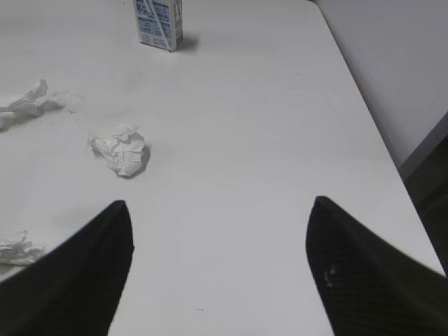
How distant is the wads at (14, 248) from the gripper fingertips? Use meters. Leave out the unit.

0.267

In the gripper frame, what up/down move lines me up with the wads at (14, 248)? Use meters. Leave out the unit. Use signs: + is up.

-0.128

